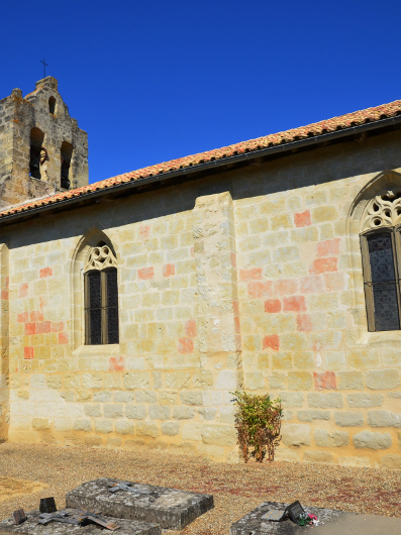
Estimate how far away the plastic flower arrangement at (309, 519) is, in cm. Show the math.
Edges: (296, 520), (319, 521)
True size ~ 17.4 cm
Size in pixels = sqrt((319 - 296)**2 + (521 - 520)**2) = 23 px
Focal length ~ 520 px
Depth = focal length * true size / size in pixels = 520 * 17.4 / 23 = 393.4 cm
